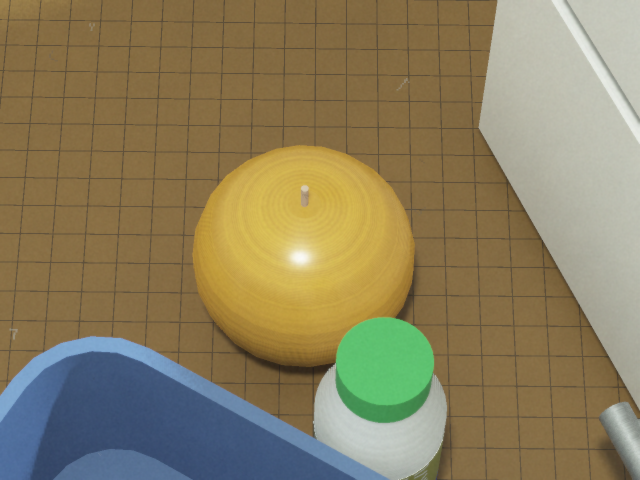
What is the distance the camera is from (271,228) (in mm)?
695

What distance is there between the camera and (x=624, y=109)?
649 mm

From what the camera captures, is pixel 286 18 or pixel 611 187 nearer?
pixel 611 187

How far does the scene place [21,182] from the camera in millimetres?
785

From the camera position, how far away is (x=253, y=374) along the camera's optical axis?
746 mm

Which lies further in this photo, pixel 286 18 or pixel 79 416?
pixel 286 18

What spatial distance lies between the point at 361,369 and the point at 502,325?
0.469ft

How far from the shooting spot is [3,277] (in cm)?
76.4

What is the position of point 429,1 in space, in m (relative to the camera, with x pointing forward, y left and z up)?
(0.830, -0.044, 0.097)

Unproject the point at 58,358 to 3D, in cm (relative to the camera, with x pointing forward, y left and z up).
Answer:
(65.8, 8.4, -3.8)

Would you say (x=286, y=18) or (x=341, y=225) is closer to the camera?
(x=341, y=225)

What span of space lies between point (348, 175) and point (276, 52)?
0.12m

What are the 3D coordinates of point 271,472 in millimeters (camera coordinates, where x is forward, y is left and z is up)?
(674, 16, -77)

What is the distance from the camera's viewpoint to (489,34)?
0.82m

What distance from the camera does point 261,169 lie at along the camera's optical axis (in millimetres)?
711

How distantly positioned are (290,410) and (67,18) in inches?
7.67

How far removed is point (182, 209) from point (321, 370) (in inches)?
3.38

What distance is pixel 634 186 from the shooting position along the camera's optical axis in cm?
66.1

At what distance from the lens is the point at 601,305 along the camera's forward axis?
73.1cm

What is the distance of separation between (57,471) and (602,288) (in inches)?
7.97

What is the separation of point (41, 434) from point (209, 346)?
87 millimetres
